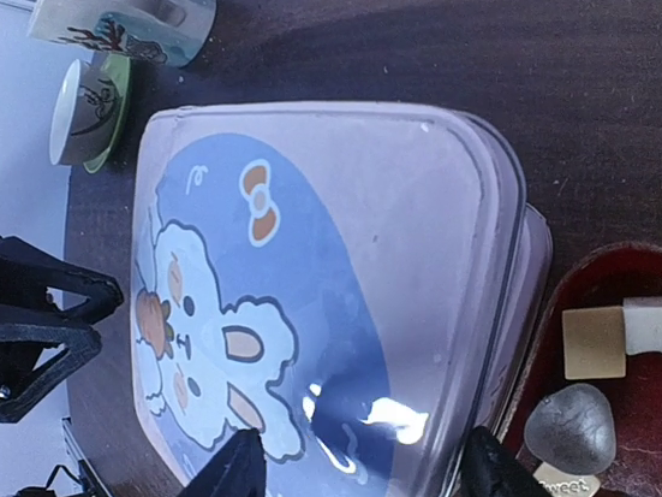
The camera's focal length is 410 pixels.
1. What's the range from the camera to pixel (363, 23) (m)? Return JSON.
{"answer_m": 0.191}
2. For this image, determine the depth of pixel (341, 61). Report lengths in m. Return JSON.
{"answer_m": 0.200}
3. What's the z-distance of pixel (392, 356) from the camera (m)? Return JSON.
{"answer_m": 0.084}
